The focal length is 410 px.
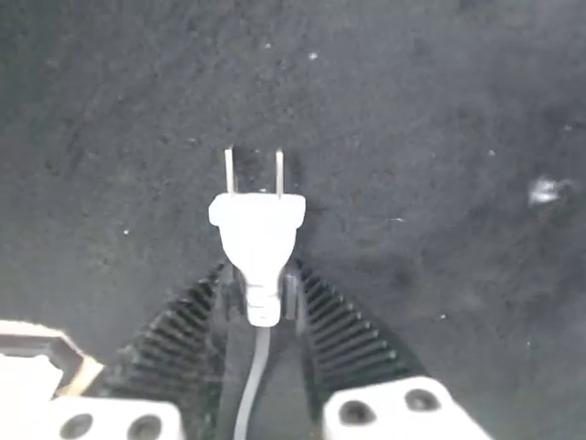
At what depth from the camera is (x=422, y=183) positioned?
109mm

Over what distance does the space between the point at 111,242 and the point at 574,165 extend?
125 millimetres

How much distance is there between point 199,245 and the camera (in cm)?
11.9

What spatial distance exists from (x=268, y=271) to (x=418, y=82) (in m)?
0.059

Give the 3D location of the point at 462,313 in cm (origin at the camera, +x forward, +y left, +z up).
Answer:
(12.7, -5.3, -3.1)

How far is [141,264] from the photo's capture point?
12.3 cm

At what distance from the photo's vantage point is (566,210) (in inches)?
4.37

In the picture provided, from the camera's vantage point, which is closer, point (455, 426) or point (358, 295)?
point (455, 426)

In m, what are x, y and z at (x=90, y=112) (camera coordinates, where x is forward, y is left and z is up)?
(0.103, 0.049, 0.025)

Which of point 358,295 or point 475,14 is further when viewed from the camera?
point 358,295

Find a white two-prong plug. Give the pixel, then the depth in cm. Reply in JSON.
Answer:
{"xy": [257, 230], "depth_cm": 10.1}

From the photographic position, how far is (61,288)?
0.127m

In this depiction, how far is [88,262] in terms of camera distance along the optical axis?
12.3 cm

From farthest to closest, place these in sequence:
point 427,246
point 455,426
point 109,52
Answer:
point 427,246 → point 109,52 → point 455,426

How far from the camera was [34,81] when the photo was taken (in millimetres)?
99

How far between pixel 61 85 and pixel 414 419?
4.12 inches

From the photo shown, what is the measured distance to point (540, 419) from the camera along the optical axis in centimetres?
14.9
